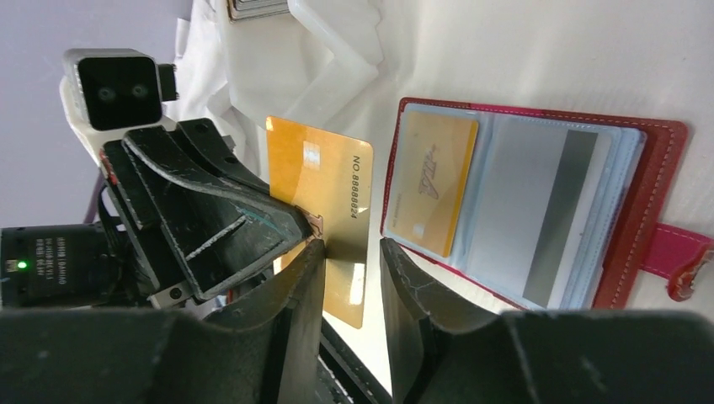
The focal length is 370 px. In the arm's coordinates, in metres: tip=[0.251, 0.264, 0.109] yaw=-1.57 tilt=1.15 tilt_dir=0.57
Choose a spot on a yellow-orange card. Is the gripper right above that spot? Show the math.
Yellow-orange card: pixel (318, 160)
Spot straight below the gripper: (351, 244)
Error right in the image ≈ -0.001 m
Error up in the image ≈ 0.034 m
Image right, in the arm's axes = (cos(yaw), sin(yaw)) = (cos(-1.57), sin(-1.57)) = (0.001, -1.000)
Image up, in the arm's axes = (-sin(yaw), cos(yaw)) = (1.000, 0.001)
Move = error right × image right + error up × image up = -0.001 × (0.001, -1.000) + 0.034 × (1.000, 0.001) = (0.034, 0.001) m
New position = tip + move = (0.251, 0.264) + (0.034, 0.001) = (0.285, 0.265) m
Distance to move = √(0.034² + 0.001²) = 0.034 m
Lined up (within 0.02 m)? 0.034 ≥ 0.02, so no
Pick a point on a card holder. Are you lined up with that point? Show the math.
Card holder: pixel (536, 218)
Spot straight below the gripper: (351, 244)
Error right in the image ≈ 0.035 m
Error up in the image ≈ 0.009 m
Image right, in the arm's axes = (cos(yaw), sin(yaw)) = (cos(-1.57), sin(-1.57)) = (0.001, -1.000)
Image up, in the arm's axes = (-sin(yaw), cos(yaw)) = (1.000, 0.001)
Move = error right × image right + error up × image up = 0.035 × (0.001, -1.000) + 0.009 × (1.000, 0.001) = (0.009, -0.035) m
New position = tip + move = (0.251, 0.264) + (0.009, -0.035) = (0.260, 0.229) m
Distance to move = √(0.009² + (-0.035)²) = 0.036 m
Lined up (within 0.02 m)? 0.036 ≥ 0.02, so no
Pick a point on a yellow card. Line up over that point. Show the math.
Yellow card: pixel (437, 138)
Spot straight below the gripper: (351, 244)
Error right in the image ≈ -0.027 m, ignoring height (the point only appears right of the landing spot because of the viewpoint)
Error up in the image ≈ 0.056 m
Image right, in the arm's axes = (cos(yaw), sin(yaw)) = (cos(-1.57), sin(-1.57)) = (0.001, -1.000)
Image up, in the arm's axes = (-sin(yaw), cos(yaw)) = (1.000, 0.001)
Move = error right × image right + error up × image up = -0.027 × (0.001, -1.000) + 0.056 × (1.000, 0.001) = (0.056, 0.027) m
New position = tip + move = (0.251, 0.264) + (0.056, 0.027) = (0.307, 0.291) m
Distance to move = √(0.056² + 0.027²) = 0.062 m
Already lined up (within 0.02 m)? 0.062 ≥ 0.02, so no
